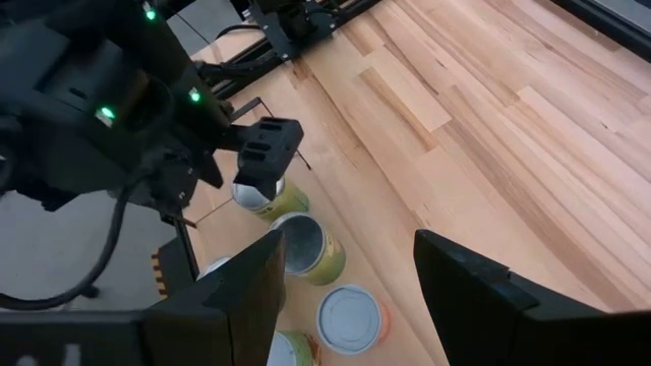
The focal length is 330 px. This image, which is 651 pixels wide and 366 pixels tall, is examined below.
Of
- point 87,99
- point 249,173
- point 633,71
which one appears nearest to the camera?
point 87,99

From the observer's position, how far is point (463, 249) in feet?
0.29

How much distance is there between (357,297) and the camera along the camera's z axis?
327 mm

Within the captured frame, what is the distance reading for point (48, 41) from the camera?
16.3 cm

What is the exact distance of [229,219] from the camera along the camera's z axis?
505 millimetres

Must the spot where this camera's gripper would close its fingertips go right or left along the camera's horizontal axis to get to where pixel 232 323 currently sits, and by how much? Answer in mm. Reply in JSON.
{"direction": "left", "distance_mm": 27}

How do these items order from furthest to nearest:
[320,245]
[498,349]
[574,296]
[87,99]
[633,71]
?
[633,71]
[574,296]
[320,245]
[87,99]
[498,349]

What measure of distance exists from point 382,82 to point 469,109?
0.504ft

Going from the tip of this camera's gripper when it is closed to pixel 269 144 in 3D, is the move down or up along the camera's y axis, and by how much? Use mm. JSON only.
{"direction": "up", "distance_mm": 49}

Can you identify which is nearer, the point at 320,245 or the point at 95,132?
the point at 95,132

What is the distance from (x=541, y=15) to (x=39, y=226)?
8.445 ft

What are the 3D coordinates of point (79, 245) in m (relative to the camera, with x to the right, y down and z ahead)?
(-1.337, 0.333, 1.794)

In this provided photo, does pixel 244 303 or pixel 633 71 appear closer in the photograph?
pixel 244 303

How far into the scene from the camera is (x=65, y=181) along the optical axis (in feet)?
0.63

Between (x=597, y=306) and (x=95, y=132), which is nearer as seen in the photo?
(x=95, y=132)

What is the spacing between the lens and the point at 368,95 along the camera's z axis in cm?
57.6

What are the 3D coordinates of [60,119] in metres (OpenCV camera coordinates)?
(-0.124, -0.031, 0.154)

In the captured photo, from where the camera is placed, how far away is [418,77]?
0.56 meters

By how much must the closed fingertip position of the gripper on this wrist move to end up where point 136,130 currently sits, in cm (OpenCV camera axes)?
(-12.3, -5.2, 8.9)

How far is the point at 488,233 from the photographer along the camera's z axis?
43.0 cm

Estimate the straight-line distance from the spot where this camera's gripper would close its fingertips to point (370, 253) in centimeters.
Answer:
36.8

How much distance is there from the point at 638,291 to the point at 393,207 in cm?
28.8

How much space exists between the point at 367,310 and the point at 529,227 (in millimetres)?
252

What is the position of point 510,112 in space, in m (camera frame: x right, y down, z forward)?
(0.279, -0.109, 0.488)

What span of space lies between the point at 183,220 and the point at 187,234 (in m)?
0.05

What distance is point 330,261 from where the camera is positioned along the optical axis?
37.1 cm

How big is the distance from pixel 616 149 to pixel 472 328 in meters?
0.50
